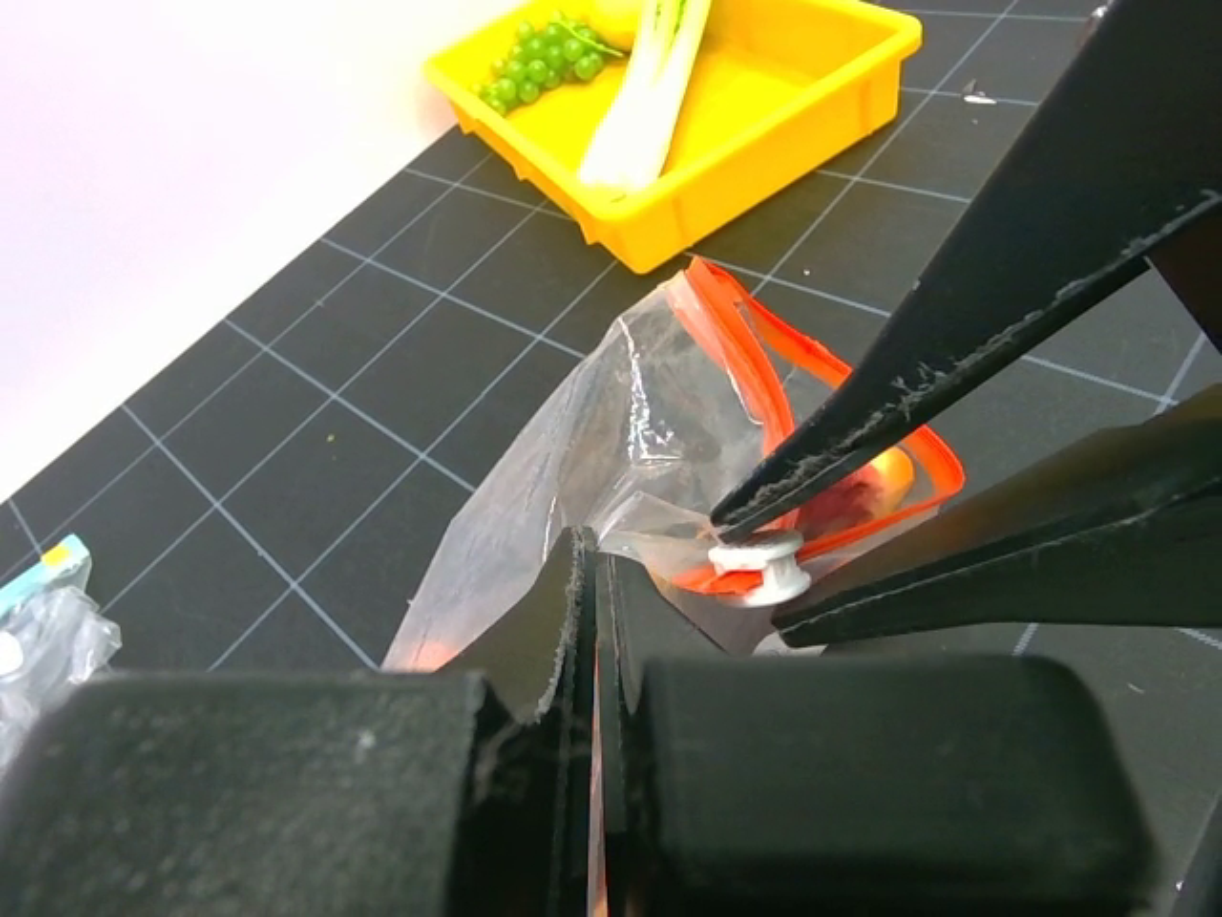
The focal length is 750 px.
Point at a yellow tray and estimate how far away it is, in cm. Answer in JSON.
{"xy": [778, 113], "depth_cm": 45.7}
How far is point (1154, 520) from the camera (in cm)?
7.2
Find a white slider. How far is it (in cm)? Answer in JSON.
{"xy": [770, 553], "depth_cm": 11.9}
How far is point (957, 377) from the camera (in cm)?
8.4
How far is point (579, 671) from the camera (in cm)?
8.4
